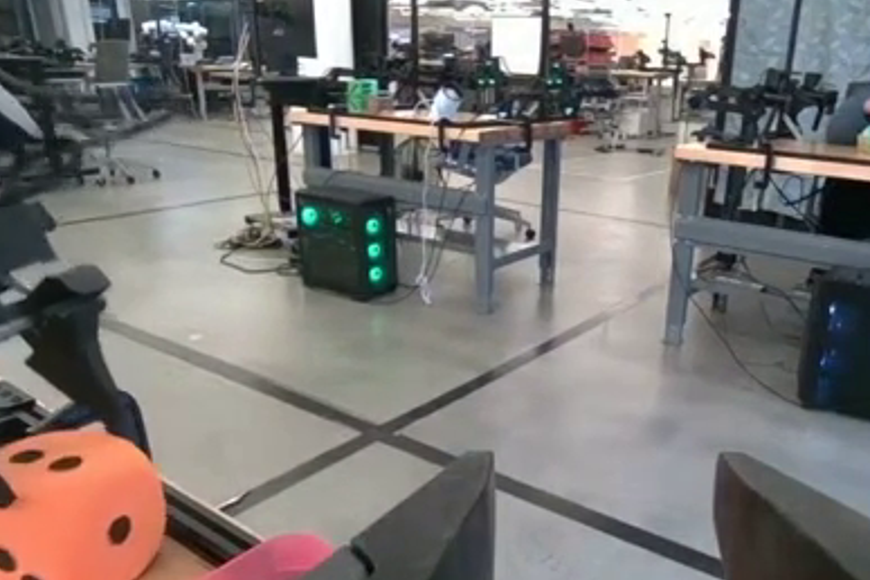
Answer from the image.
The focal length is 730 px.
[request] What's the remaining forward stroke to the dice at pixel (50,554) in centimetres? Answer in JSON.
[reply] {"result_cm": 23.0}
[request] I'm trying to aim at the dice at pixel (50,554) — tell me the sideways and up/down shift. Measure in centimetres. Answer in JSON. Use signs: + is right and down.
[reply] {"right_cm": -27.5, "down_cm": 17.6}
